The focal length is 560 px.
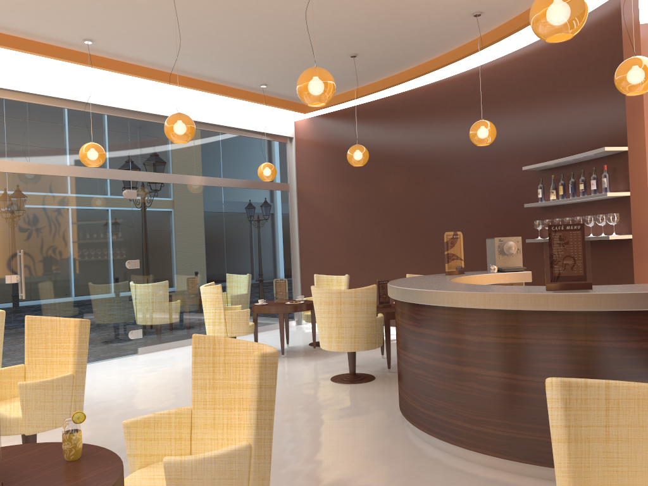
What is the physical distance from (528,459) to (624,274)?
10.2ft

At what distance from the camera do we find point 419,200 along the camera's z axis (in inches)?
338

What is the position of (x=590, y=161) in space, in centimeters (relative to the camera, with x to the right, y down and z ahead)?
(287, -88, 605)

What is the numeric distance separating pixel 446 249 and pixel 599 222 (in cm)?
169

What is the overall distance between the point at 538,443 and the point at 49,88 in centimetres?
688

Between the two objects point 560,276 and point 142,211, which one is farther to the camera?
point 142,211

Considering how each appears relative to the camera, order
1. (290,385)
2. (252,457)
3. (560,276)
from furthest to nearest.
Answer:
1. (290,385)
2. (560,276)
3. (252,457)

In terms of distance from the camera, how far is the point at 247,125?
31.5 feet

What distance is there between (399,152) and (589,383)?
295 inches

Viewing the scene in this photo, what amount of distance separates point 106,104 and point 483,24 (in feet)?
16.6

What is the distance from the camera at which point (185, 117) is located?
538cm

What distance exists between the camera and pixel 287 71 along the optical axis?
8142 mm

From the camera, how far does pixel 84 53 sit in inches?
278

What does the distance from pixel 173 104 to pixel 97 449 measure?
23.4ft

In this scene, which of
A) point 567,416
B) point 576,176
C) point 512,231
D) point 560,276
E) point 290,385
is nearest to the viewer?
point 567,416

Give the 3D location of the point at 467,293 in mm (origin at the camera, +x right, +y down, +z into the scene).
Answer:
(892, 316, 3478)

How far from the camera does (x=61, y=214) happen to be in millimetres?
7287

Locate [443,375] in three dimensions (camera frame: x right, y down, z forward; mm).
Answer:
(795, 879, 3720)

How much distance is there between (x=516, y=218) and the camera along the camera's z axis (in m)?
7.17

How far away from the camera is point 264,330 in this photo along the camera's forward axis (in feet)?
32.2

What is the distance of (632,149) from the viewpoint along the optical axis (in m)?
5.52

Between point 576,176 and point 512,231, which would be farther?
point 512,231

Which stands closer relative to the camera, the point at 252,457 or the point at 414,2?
the point at 252,457
